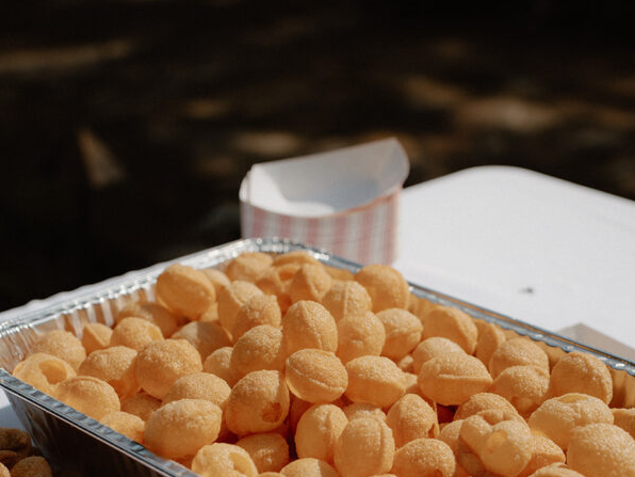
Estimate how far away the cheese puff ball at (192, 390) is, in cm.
85.1
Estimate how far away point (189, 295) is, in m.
1.053
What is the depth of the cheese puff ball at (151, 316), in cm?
106.2
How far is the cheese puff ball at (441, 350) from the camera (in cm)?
93.6
